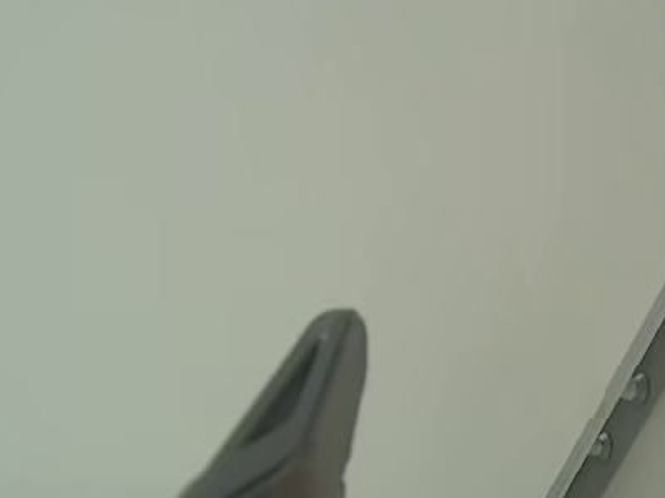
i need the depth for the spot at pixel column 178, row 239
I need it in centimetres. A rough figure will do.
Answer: about 81 cm
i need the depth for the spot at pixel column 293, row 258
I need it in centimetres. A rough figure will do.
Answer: about 81 cm
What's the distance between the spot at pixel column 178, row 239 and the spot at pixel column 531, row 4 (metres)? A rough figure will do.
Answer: about 0.39 m
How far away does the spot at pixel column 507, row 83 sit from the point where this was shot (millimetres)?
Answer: about 743 mm
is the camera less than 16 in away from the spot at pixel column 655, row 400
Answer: no
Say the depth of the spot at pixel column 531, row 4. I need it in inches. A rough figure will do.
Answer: about 28 in
